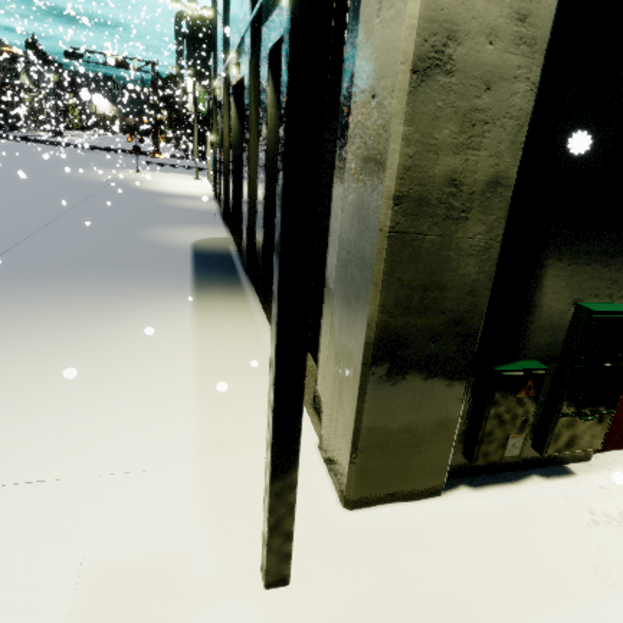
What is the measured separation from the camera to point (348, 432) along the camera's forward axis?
3.73m

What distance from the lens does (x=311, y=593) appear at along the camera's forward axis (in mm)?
3051

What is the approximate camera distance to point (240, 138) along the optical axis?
1684 centimetres

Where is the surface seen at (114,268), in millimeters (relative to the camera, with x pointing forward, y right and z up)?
(10692, -4151, 844)

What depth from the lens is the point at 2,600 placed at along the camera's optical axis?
299 centimetres

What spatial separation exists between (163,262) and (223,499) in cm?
850

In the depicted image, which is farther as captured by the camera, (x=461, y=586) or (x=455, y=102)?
(x=461, y=586)

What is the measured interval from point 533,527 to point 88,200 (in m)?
19.9

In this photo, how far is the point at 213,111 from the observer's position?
24.7 metres

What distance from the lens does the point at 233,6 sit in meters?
15.3

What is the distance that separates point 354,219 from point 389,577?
2.72m

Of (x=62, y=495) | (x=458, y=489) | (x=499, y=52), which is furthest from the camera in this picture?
(x=458, y=489)

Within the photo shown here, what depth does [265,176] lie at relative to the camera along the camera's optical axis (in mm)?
9600

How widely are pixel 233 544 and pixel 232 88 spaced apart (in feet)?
51.8

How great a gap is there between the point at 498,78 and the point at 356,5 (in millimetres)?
1942

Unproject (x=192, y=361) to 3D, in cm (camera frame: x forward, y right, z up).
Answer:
(650, -159, -73)

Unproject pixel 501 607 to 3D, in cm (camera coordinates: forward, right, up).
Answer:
(294, 136, -212)

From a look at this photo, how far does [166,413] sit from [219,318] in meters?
3.17

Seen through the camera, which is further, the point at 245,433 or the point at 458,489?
the point at 245,433

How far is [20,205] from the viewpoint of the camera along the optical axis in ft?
61.2

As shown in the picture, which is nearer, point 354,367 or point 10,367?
point 354,367

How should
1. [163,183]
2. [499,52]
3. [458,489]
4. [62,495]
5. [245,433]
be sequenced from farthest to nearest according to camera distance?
1. [163,183]
2. [245,433]
3. [458,489]
4. [62,495]
5. [499,52]

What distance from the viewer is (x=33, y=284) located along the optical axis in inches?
362
